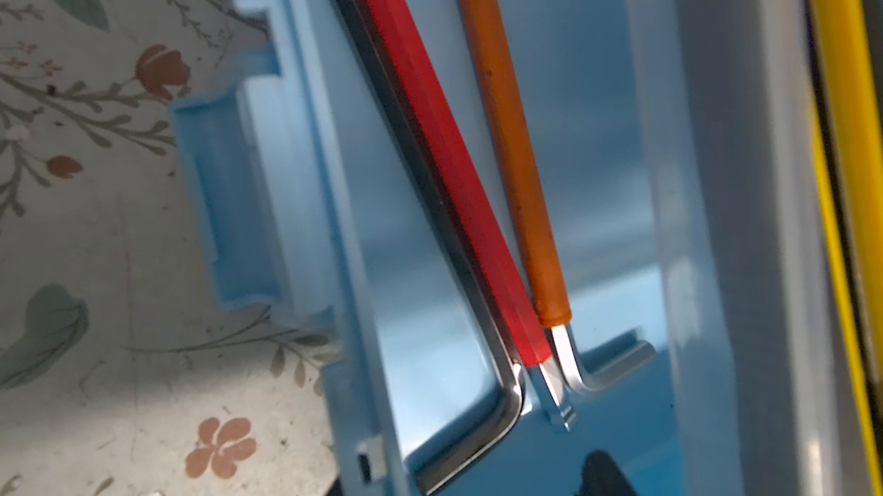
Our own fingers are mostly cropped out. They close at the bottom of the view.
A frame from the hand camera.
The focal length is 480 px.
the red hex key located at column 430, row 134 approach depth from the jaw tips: 7.8cm
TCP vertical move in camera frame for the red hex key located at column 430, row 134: Up
